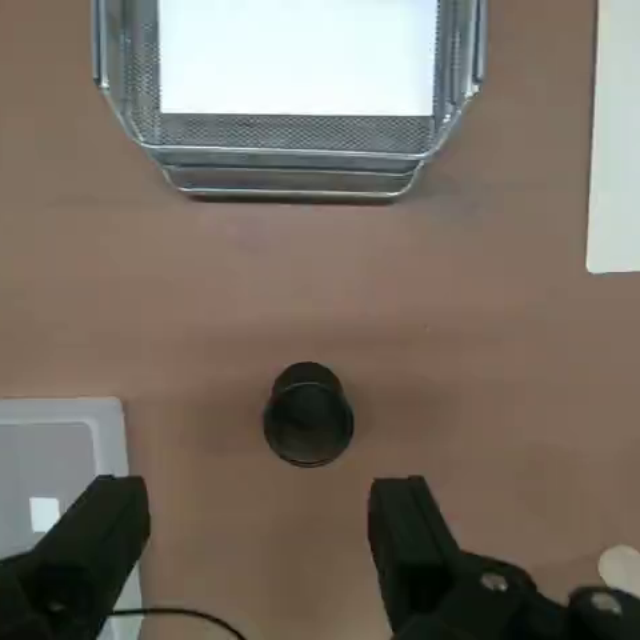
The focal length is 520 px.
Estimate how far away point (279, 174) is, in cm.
46.7
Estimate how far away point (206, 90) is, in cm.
39.6
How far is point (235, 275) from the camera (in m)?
0.58
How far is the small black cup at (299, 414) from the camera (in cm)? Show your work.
Physical span ≈ 8.7 cm
Edges: (263, 414), (352, 414)
Span in pixels = 352 - 263 = 89 px
Distance = focal length * physical span / span in pixels = 520 * 8.7 / 89 = 50.8 cm
